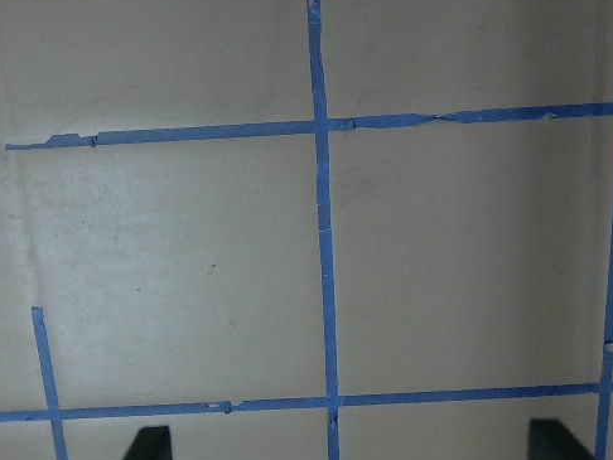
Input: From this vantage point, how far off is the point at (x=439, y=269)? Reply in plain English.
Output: The point at (x=439, y=269) lies at roughly 0.486 metres from the camera.
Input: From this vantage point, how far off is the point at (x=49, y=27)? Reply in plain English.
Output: The point at (x=49, y=27) lies at roughly 0.438 metres from the camera.
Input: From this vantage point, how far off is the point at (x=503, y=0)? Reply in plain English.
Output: The point at (x=503, y=0) lies at roughly 0.433 metres from the camera.
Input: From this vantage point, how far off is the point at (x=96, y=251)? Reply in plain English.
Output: The point at (x=96, y=251) lies at roughly 0.482 metres from the camera.
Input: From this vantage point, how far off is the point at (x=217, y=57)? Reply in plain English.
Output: The point at (x=217, y=57) lies at roughly 0.444 metres from the camera.
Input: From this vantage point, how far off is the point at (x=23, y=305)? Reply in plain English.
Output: The point at (x=23, y=305) lies at roughly 0.495 metres from the camera.
